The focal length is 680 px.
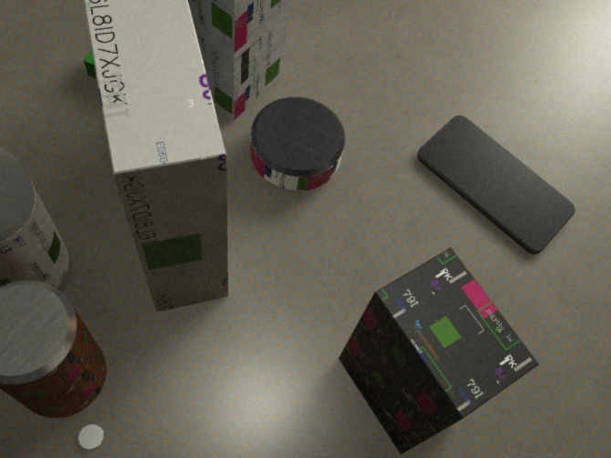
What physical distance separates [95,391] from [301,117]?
0.288 meters

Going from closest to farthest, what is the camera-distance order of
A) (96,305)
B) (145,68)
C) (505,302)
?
1. (145,68)
2. (96,305)
3. (505,302)

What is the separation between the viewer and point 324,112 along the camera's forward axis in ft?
2.021

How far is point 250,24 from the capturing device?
0.549 m

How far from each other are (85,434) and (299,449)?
0.528 ft

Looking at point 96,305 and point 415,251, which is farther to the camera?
point 415,251

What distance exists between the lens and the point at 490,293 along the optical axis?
593mm

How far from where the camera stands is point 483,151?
2.125ft

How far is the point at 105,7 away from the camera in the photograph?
0.400 metres

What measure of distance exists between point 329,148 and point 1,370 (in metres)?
0.319

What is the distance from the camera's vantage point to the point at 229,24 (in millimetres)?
530

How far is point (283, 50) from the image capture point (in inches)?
25.02

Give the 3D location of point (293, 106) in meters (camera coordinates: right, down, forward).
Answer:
(-0.011, -0.111, 0.615)

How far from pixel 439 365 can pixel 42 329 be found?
9.53 inches

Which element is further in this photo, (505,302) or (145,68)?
(505,302)

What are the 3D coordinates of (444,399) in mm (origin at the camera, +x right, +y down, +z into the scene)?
(81, 100, 394)

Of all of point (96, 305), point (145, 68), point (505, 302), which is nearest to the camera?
point (145, 68)

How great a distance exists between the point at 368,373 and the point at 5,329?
0.815 feet

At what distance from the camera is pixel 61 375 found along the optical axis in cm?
43.1

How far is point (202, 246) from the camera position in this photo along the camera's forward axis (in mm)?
464

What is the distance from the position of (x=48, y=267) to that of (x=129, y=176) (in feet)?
0.622

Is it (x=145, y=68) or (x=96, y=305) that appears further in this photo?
(x=96, y=305)

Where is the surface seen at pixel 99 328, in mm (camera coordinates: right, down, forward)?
(-165, 80, 546)
